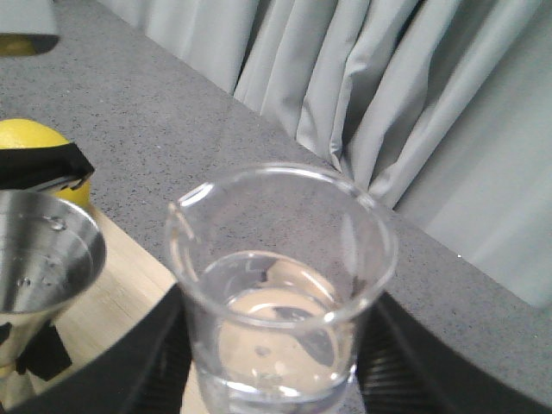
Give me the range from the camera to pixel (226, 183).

Looks like 10.7 cm.

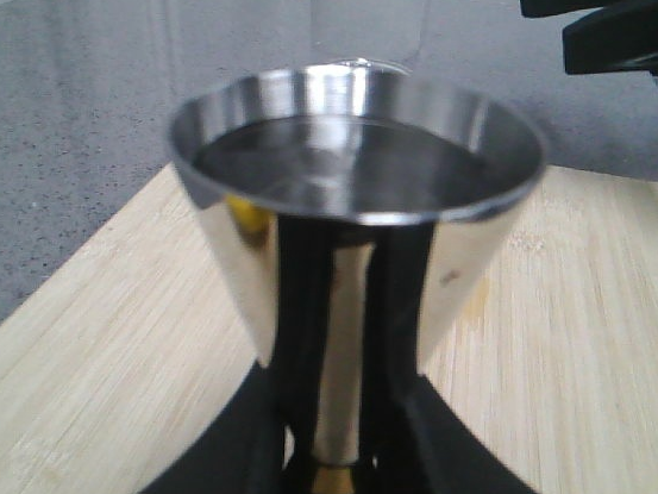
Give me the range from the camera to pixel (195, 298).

Looks like 23.0 cm.

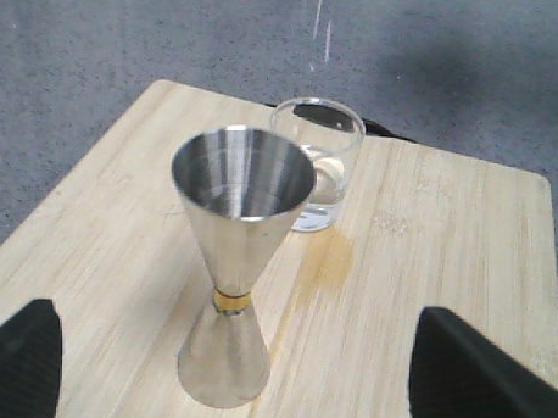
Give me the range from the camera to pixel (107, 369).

Looks like 26.0 cm.

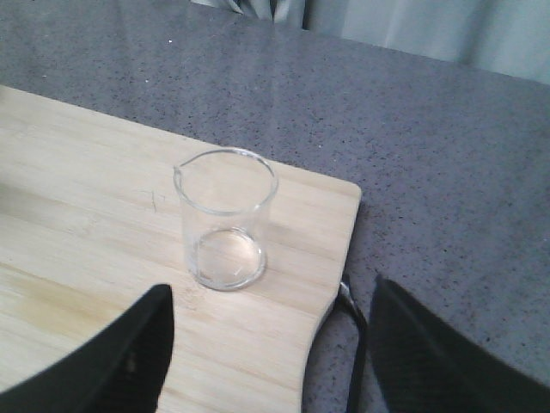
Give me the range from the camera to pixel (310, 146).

Looks like 36.4 cm.

